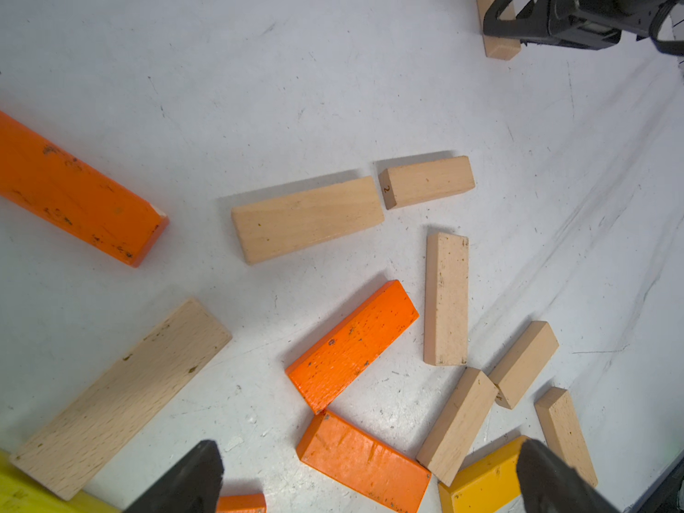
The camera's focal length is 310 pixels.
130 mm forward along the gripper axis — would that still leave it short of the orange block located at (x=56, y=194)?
No
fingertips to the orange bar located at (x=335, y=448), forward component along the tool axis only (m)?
About 0.057 m
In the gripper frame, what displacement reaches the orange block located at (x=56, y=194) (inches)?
5.2 in left, 2.2 in up, 2.9 in forward
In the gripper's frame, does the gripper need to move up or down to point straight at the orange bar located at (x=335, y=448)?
Down
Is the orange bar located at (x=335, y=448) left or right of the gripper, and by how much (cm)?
1.4 cm left
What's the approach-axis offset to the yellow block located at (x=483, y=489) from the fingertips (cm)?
About 7.3 cm
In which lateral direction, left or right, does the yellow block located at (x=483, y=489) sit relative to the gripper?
Right
